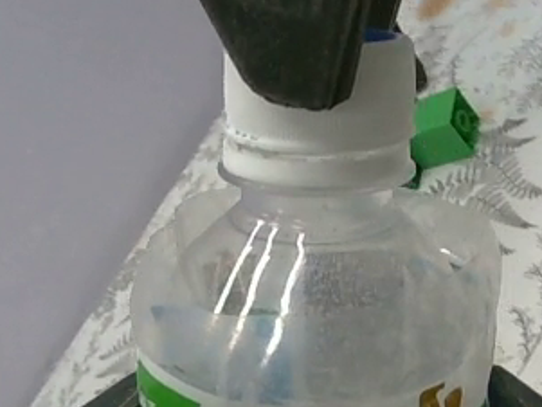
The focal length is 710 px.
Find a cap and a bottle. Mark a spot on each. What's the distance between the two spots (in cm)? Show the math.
Cap: pixel (353, 144), depth ≈ 10.4 cm
Bottle: pixel (312, 301), depth ≈ 10.3 cm
Offset in the image plane ≈ 2.4 cm
Depth offset = 10.4 - 10.3 = 0.1 cm
Straight-line distance = √(offset in the image plane² + depth offset²) = √(2.4² + 0.1²) = 2.4 cm
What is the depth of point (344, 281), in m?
0.10
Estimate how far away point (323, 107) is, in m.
0.10
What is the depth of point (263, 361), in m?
0.10
